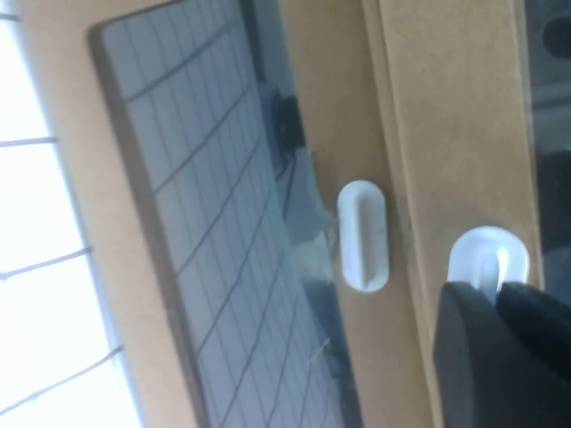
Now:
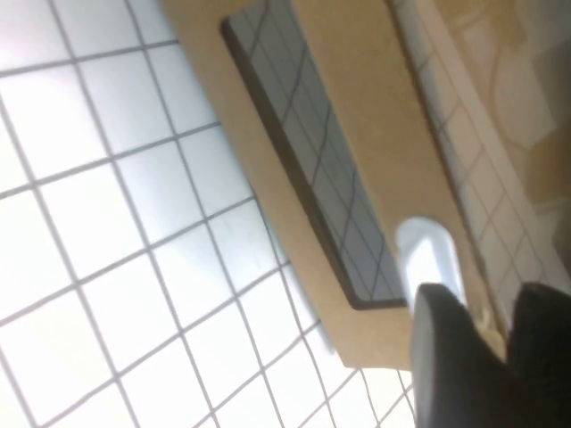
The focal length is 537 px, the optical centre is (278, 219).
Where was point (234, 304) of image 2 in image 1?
out of view
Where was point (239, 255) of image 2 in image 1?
out of view
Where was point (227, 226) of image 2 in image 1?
out of view
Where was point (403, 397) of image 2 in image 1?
out of view
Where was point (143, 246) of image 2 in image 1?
out of view
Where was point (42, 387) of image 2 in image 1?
out of view
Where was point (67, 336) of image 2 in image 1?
out of view
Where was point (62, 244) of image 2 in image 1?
out of view
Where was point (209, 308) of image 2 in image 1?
out of view
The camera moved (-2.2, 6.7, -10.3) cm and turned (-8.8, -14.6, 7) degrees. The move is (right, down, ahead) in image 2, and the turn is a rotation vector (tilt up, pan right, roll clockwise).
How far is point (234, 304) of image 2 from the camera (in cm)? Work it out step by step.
In image 1: out of view, so can't triangulate
Depth by eye ~ 31.3 cm
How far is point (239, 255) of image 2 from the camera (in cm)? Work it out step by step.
In image 1: out of view, so can't triangulate
Depth by eye ~ 32.0 cm
